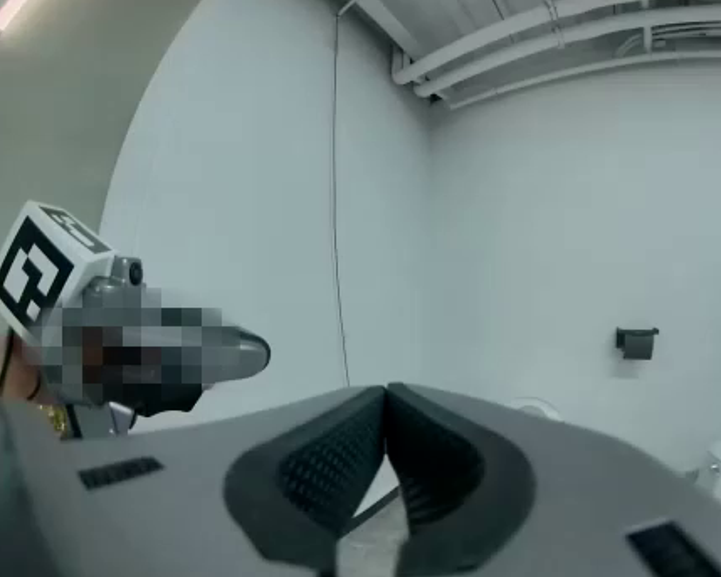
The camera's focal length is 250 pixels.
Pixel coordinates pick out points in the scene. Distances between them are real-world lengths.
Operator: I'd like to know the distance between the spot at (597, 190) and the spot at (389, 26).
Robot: About 146.9 centimeters.
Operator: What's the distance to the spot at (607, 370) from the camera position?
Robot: About 85.7 centimeters.
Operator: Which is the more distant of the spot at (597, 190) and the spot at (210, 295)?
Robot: The spot at (597, 190).
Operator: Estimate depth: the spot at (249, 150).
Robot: About 76.3 centimeters.
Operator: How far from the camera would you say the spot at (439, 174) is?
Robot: About 157.5 centimeters.
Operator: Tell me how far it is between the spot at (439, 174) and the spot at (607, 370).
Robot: About 151.9 centimeters.
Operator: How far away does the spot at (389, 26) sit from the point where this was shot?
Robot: About 100.5 centimeters.
